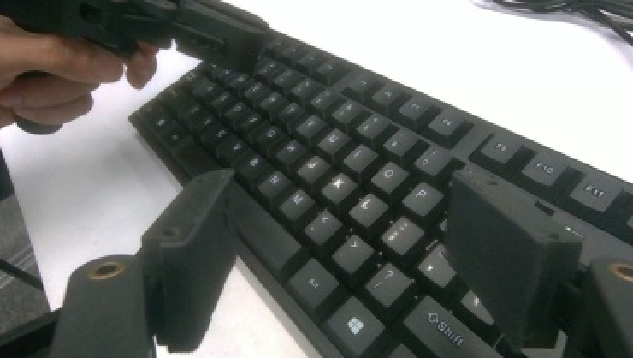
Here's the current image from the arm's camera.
Q: Please determine how far apart the surface at 493,74 and the surface at 4,208 are. [centimetres]
A: 165.2
Q: Which of the surface at 466,264 and the surface at 67,95 is at the greater distance from the camera?
A: surface at 67,95
Q: Which would the camera see as farther away: the surface at 312,245 or the surface at 283,57?
A: surface at 283,57
Q: How much farther away does the surface at 4,208 sit than the surface at 493,74, in centimetres?
A: 108.4
Q: What's the depth to the surface at 426,244, in centimetres?
A: 15.1
Q: Roughly how far is the surface at 283,57 from the surface at 312,245 in the actual scene, in centimetres?
A: 14.6
